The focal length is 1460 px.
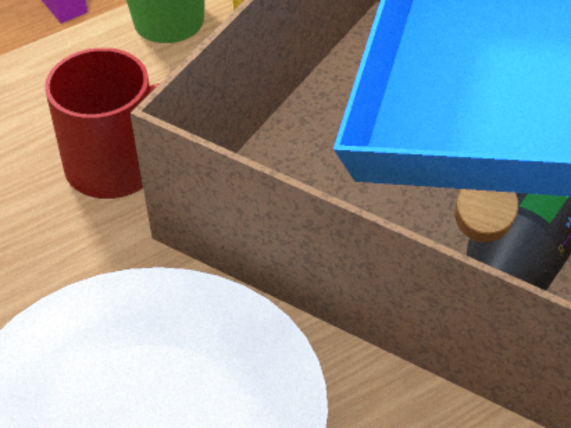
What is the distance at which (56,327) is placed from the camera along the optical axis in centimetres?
94.9

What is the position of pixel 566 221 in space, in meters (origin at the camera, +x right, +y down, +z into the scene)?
(0.182, 0.005, 0.941)

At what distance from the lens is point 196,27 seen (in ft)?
3.80

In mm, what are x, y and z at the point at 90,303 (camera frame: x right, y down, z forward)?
(-127, 59, 959)

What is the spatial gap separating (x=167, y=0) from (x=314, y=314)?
0.30m

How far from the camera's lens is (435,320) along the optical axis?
88.9 centimetres

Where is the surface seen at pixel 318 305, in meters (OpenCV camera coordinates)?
(0.022, 0.059, 0.953)

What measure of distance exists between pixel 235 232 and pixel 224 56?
0.13 meters

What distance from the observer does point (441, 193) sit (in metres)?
1.03

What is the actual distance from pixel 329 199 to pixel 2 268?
26.1cm

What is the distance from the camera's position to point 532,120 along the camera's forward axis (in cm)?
91.0

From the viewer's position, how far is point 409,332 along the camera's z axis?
0.92 metres

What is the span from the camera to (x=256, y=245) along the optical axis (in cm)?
94.8

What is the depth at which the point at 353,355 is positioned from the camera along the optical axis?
94.3 cm

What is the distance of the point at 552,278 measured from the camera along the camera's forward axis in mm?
935
